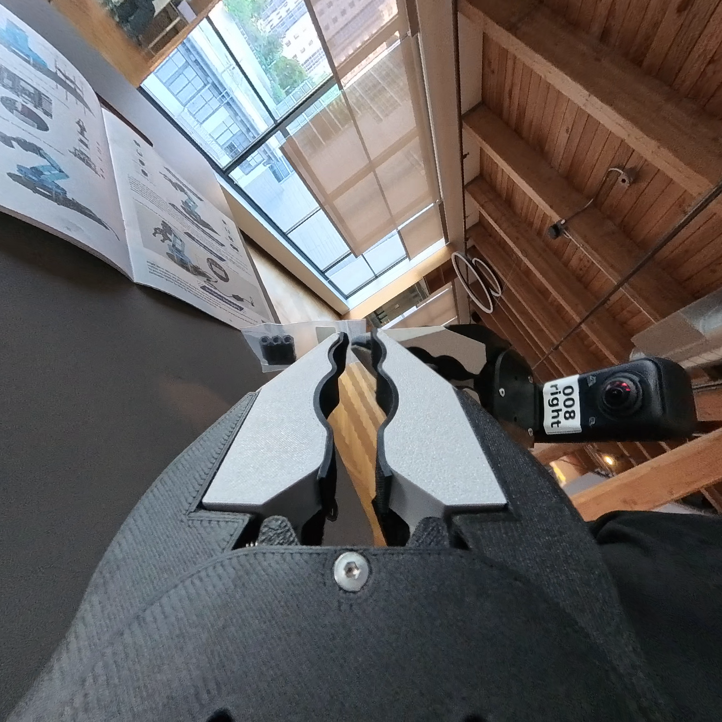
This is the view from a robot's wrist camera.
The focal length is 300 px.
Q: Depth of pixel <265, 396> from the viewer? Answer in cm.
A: Around 9.4 cm.
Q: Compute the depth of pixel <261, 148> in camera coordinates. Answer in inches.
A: Approximately 135.8 in.
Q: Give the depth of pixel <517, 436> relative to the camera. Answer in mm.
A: It's about 212 mm away.
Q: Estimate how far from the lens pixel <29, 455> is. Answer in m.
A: 0.131 m or so.
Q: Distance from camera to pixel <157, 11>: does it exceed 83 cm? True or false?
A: true
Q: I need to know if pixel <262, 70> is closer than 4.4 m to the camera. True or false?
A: true
